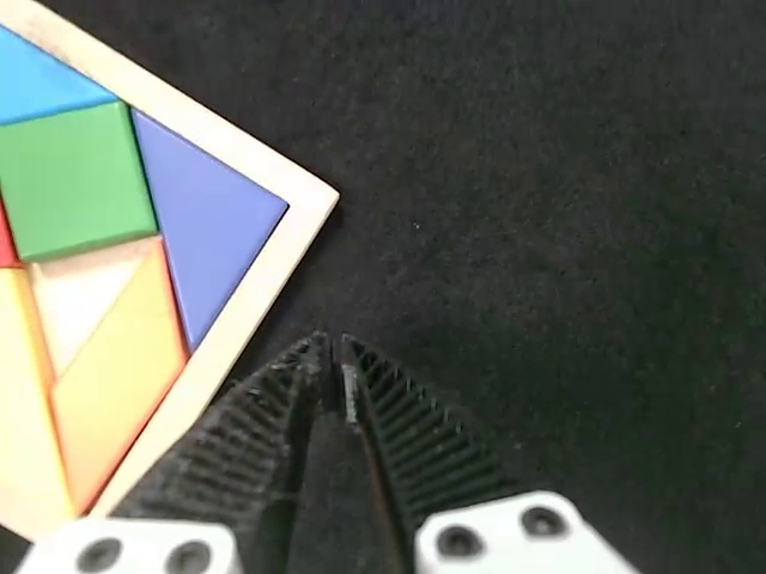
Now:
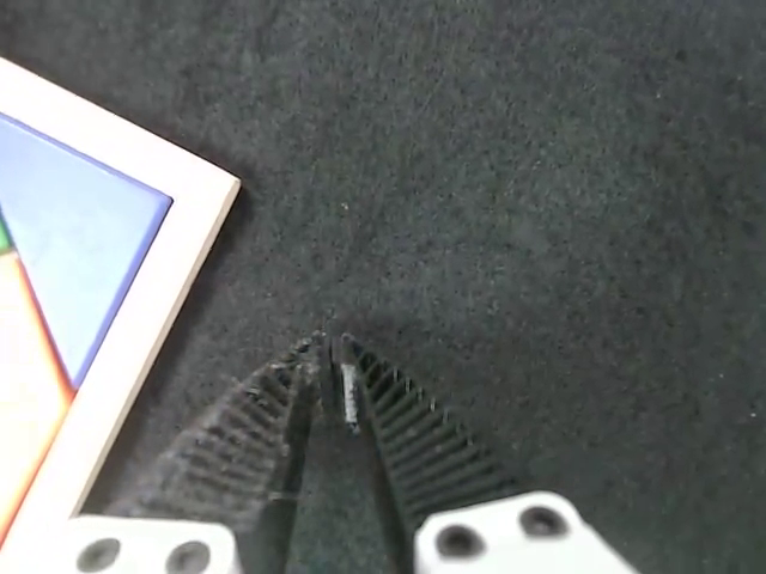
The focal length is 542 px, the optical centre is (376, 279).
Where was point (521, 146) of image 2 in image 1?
[559, 191]
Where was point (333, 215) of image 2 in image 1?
[407, 231]
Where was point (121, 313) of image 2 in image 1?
[235, 293]
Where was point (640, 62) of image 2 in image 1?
[652, 135]
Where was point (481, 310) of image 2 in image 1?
[522, 317]
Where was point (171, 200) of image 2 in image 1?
[288, 205]
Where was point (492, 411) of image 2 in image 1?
[526, 404]
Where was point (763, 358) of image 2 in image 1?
[746, 377]
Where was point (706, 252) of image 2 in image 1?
[701, 286]
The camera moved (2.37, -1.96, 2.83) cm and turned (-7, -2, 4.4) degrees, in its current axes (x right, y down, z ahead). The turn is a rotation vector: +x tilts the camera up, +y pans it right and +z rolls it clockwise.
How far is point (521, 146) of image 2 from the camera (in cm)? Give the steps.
In image 1: (559, 191)
Lens distortion: small
With the camera's turn undone = (559, 191) rotated by (7, 2, -4.4) degrees = (576, 104)
Shift in x = 576 − 521 = 55 px
Pixels from centre = 576 − 376 = 200 px
Depth = (focal length × move right − pixels from centre × move ahead) / shift = (542 × 2.37 − 200 × 2.83) / 55 = (1284.54 − 566) / 55 = 718.54 / 55 = 13.1 cm
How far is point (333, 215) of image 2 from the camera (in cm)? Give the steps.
In image 1: (407, 231)
Lens distortion: small
With the camera's turn undone = (407, 231) rotated by (7, 2, -4.4) degrees = (420, 160)
Shift in x = 420 − 333 = 87 px
Pixels from centre = 420 − 376 = 44 px
Depth = (focal length × move right − pixels from centre × move ahead) / shift = (542 × 2.37 − 44 × 2.83) / 87 = (1284.54 − 124.52) / 87 = 1160.02 / 87 = 13.3 cm
